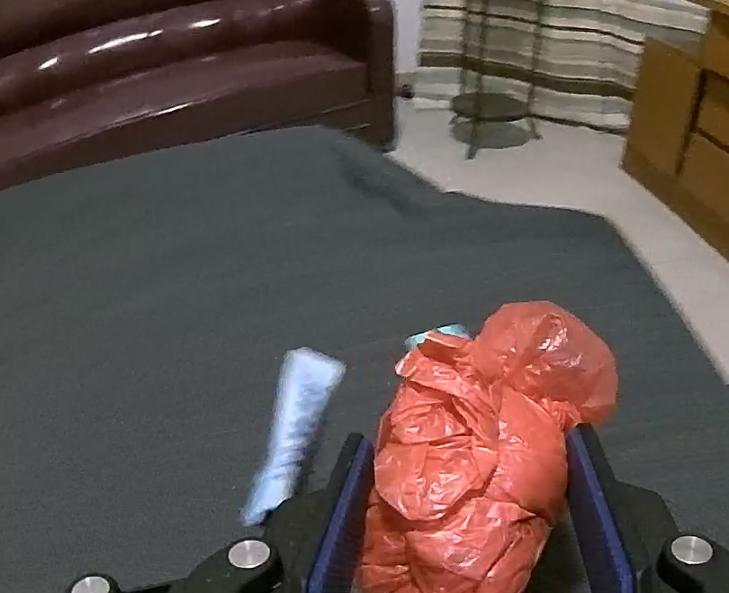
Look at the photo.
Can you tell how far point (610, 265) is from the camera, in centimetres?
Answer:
It's about 30.2 cm away.
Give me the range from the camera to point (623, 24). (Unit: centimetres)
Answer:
About 160.8 cm.
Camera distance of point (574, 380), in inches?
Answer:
Close to 4.8 in.
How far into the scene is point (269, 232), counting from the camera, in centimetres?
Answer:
Approximately 36.8 cm.
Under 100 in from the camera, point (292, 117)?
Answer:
yep
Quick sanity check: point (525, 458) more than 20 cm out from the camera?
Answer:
nope
